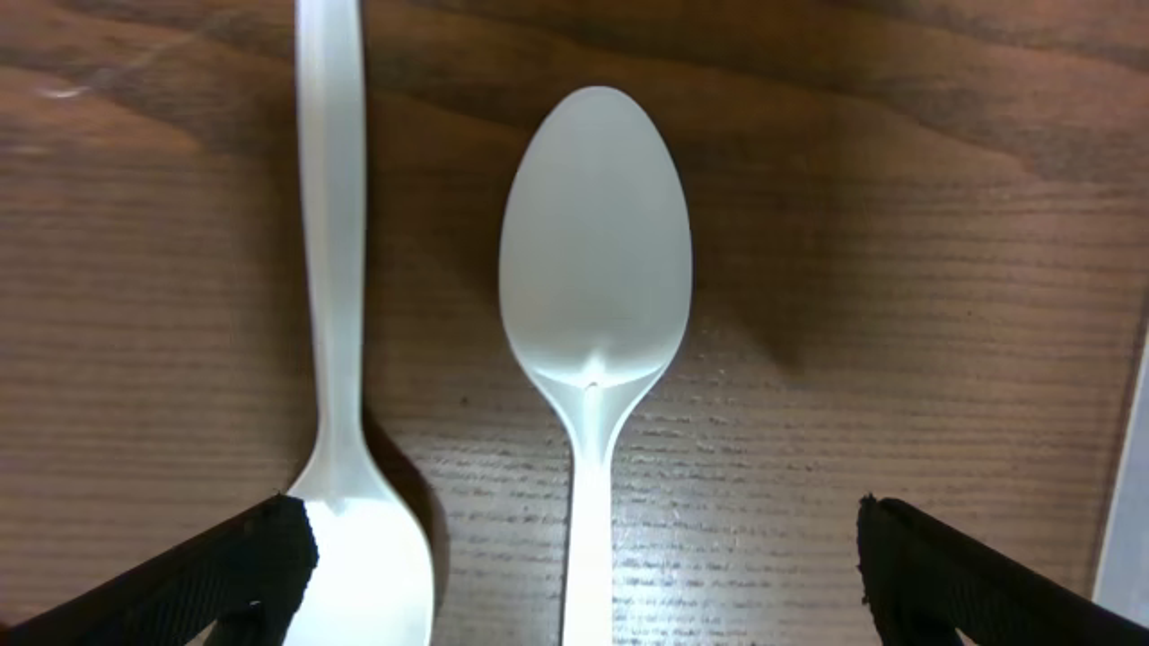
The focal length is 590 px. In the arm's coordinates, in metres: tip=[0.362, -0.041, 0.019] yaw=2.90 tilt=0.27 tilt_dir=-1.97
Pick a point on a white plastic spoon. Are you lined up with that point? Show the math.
White plastic spoon: pixel (596, 225)
Spot straight below the gripper: (568, 457)
Error right in the image ~ 0.006 m
Error up in the image ~ 0.049 m
Image right, in the arm's axes = (cos(yaw), sin(yaw)) = (cos(2.90), sin(2.90)) = (-0.971, 0.239)
Image up, in the arm's axes = (-sin(yaw), cos(yaw)) = (-0.239, -0.971)
Move = error right * image right + error up * image up = 0.006 * (-0.971, 0.239) + 0.049 * (-0.239, -0.971) = (-0.018, -0.046) m
Target = tip + move = (0.362, -0.041) + (-0.018, -0.046) = (0.344, -0.087) m
Length of the move = sqrt((-0.018)**2 + (-0.046)**2) = 0.049 m
Lined up (within 0.02 m)? 0.049 >= 0.02, so no
